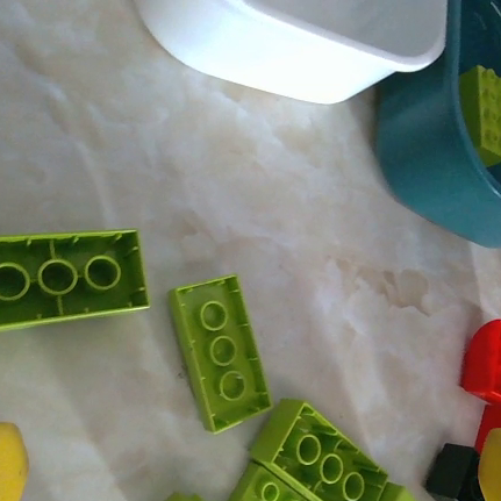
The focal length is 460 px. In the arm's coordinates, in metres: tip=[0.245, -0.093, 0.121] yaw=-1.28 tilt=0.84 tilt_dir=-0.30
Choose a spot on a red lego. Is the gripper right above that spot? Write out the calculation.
Red lego: pixel (495, 355)
Where the gripper would land: (110, 415)
Error right in the image: about 0.225 m
Error up in the image: about 0.031 m
Image right, in the arm's axes = (cos(yaw), sin(yaw)) = (cos(-1.28), sin(-1.28)) = (0.287, -0.958)
Image up, in the arm's axes = (-sin(yaw), cos(yaw)) = (0.958, 0.287)
Move = error right * image right + error up * image up = 0.225 * (0.287, -0.958) + 0.031 * (0.958, 0.287) = (0.094, -0.207) m
New position = tip + move = (0.245, -0.093) + (0.094, -0.207) = (0.339, -0.300) m
Distance to move = sqrt(0.094^2 + (-0.207)^2) = 0.227 m
Lined up (within 0.02 m)? 0.227 >= 0.02, so no
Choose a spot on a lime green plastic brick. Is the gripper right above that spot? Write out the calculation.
Lime green plastic brick: pixel (15, 281)
Where the gripper would land: (110, 415)
Error right in the image: about -0.041 m
Error up in the image: about 0.047 m
Image right, in the arm's axes = (cos(yaw), sin(yaw)) = (cos(-1.28), sin(-1.28)) = (0.287, -0.958)
Image up, in the arm's axes = (-sin(yaw), cos(yaw)) = (0.958, 0.287)
Move = error right * image right + error up * image up = -0.041 * (0.287, -0.958) + 0.047 * (0.958, 0.287) = (0.033, 0.053) m
New position = tip + move = (0.245, -0.093) + (0.033, 0.053) = (0.278, -0.040) m
Distance to move = sqrt(0.033^2 + 0.053^2) = 0.062 m
Lined up (within 0.02 m)? 0.062 >= 0.02, so no
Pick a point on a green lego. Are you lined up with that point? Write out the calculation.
Green lego: pixel (485, 104)
Where the gripper would land: (110, 415)
Error right in the image: about 0.237 m
Error up in the image: about 0.206 m
Image right, in the arm's axes = (cos(yaw), sin(yaw)) = (cos(-1.28), sin(-1.28)) = (0.287, -0.958)
Image up, in the arm's axes = (-sin(yaw), cos(yaw)) = (0.958, 0.287)
Move = error right * image right + error up * image up = 0.237 * (0.287, -0.958) + 0.206 * (0.958, 0.287) = (0.265, -0.168) m
New position = tip + move = (0.245, -0.093) + (0.265, -0.168) = (0.510, -0.261) m
Distance to move = sqrt(0.265^2 + (-0.168)^2) = 0.314 m
Lined up (within 0.02 m)? 0.314 >= 0.02, so no
